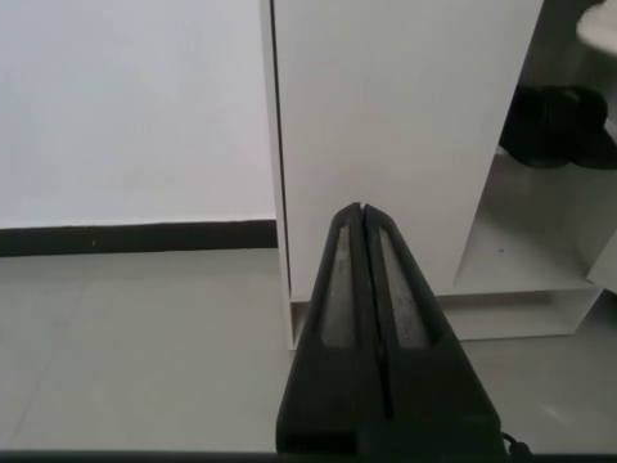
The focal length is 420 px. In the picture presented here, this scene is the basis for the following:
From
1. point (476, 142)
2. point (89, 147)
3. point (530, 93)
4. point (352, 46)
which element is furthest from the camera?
point (89, 147)

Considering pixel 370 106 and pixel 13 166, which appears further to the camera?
pixel 13 166

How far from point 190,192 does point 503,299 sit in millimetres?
584

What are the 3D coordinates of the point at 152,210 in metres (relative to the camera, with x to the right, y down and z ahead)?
(-0.285, -0.039, 0.779)

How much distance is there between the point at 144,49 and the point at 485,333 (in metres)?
0.680

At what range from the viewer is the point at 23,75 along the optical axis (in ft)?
2.032

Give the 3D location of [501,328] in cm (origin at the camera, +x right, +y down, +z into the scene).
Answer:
(32.4, 16.2, 68.3)

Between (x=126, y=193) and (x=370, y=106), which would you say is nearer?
(x=370, y=106)

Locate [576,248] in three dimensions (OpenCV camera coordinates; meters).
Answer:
(0.427, 0.028, 0.644)

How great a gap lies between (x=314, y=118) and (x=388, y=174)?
104 mm

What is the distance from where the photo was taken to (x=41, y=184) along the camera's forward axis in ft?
2.421

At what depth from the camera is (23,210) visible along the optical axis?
30.30 inches

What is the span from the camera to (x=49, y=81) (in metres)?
0.625

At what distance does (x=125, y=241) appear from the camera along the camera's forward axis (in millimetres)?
815

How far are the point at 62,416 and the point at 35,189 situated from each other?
0.383 m

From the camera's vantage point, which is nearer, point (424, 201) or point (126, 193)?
point (424, 201)

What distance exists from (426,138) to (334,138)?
3.67 inches

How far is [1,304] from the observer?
2.490 ft

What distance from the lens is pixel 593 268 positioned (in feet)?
1.908

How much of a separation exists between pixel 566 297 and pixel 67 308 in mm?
856

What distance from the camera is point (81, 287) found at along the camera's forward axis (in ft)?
2.553

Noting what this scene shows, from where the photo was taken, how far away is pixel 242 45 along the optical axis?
60.1cm

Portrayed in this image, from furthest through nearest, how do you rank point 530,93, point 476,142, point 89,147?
point 89,147 → point 530,93 → point 476,142
